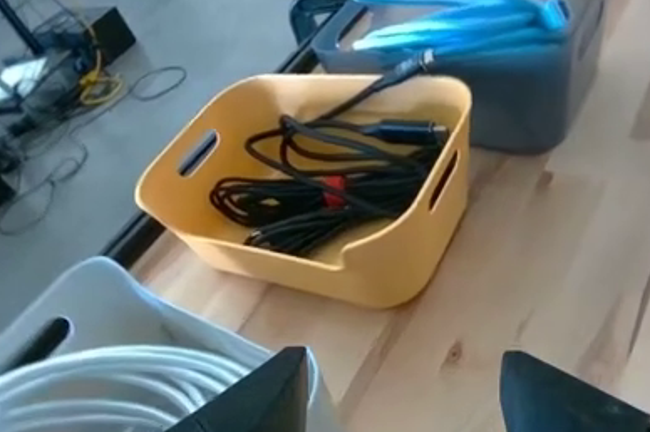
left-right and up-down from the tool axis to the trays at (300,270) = Left 4.4 centimeters and down 5.3 centimeters
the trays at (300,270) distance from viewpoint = 33.2 centimeters
